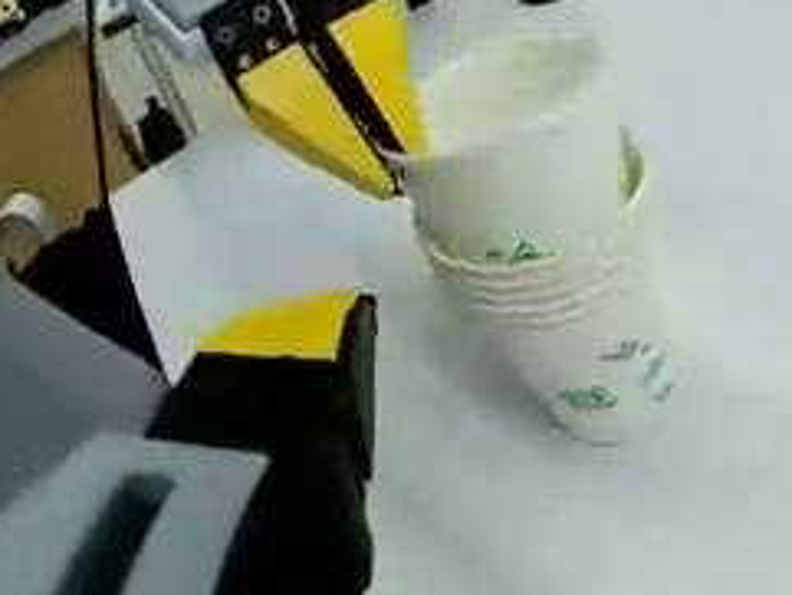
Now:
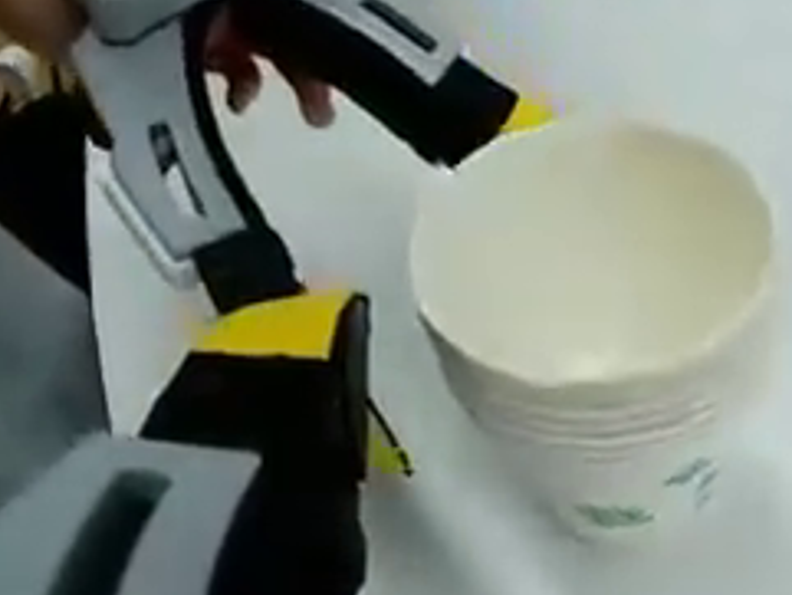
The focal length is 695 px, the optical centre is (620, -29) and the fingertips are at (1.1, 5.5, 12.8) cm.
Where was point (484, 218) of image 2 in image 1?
[460, 158]
